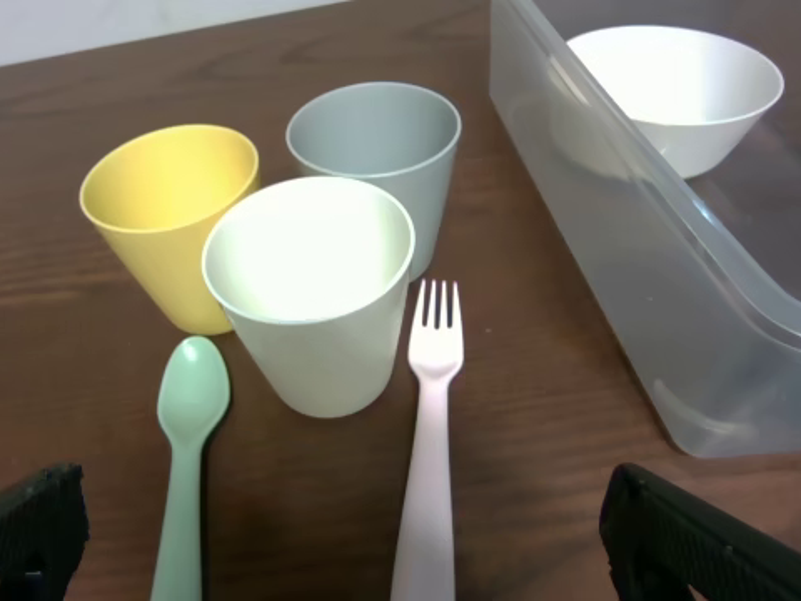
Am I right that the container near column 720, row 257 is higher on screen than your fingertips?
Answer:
yes
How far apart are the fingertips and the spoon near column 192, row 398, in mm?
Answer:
167 millimeters
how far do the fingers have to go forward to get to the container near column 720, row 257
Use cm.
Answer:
8.3 centimeters
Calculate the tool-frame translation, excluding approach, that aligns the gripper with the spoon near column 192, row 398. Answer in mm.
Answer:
65 millimeters to the left, 77 millimeters down
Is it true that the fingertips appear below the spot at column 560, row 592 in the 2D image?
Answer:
no
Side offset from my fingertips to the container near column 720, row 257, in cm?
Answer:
11.8 centimeters to the right
